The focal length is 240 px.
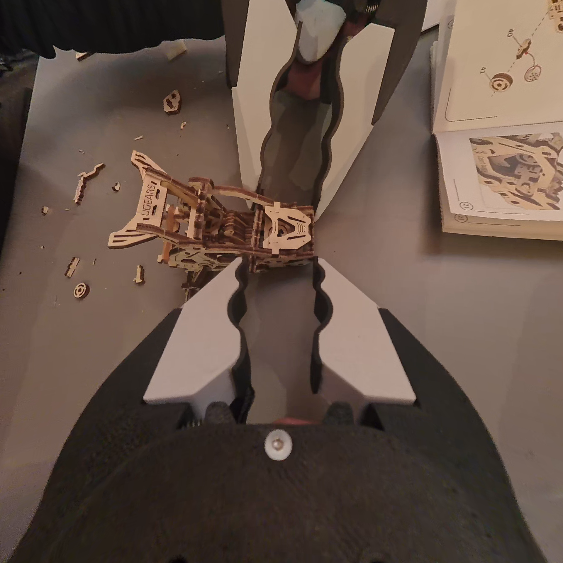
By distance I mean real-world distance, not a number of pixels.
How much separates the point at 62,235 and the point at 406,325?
1.048ft

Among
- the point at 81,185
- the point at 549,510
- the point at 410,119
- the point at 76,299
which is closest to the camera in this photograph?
the point at 549,510

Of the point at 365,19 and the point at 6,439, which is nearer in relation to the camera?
the point at 365,19

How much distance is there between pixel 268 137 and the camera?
13.8 centimetres

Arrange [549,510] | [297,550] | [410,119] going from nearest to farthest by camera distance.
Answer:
[297,550] → [549,510] → [410,119]

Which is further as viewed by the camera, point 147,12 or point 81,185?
point 81,185

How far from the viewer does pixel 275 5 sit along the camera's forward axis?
0.367 ft

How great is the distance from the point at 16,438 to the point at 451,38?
41.1 cm

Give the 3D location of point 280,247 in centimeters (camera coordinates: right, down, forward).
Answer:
(-0.1, -2.0, 14.2)

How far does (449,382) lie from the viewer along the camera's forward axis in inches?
2.61

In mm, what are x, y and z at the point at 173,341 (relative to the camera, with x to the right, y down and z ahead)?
(-35, 20, 78)

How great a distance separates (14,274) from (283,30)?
0.320 m

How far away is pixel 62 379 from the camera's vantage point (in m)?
0.187

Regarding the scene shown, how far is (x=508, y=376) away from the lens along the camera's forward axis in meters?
0.119

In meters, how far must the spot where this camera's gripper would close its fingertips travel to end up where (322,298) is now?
0.058

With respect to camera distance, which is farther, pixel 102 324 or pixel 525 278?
pixel 102 324

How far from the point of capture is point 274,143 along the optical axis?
0.675ft

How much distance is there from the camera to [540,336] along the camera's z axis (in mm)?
121

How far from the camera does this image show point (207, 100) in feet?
0.805

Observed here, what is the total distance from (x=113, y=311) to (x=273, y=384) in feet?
0.484

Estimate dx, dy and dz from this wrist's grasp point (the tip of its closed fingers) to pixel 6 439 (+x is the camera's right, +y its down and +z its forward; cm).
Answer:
(-21.3, 13.7, 3.0)

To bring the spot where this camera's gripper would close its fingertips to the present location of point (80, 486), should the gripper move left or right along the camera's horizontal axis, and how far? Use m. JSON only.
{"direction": "left", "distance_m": 0.040}

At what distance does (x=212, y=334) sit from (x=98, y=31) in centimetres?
33.1

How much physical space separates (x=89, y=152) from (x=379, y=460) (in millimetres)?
377

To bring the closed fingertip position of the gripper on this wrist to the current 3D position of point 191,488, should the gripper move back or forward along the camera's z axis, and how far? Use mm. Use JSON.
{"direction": "back", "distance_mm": 109}

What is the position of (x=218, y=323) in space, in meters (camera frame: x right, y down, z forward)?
(-0.023, 0.015, 0.085)

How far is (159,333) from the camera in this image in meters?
0.080
